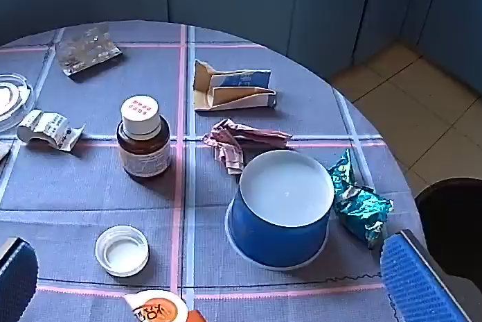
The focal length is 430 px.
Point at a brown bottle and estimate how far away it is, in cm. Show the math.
Position in the image: (143, 146)
Edge pixels: (135, 95), (151, 178)
Size in pixels = √((151 - 135)² + (178 - 95)²) = 85 px
Real size ≈ 7.2 cm
Depth = focal length × real size / size in pixels = 430 × 7.2 / 85 = 36.4 cm
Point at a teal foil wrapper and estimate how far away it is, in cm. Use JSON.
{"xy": [361, 207], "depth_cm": 32.0}
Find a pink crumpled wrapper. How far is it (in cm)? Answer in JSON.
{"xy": [240, 142], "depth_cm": 39.8}
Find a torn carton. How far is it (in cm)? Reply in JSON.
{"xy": [233, 89], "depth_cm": 42.0}
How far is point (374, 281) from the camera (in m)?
0.295
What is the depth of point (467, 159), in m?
1.173
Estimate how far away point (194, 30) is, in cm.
53.9
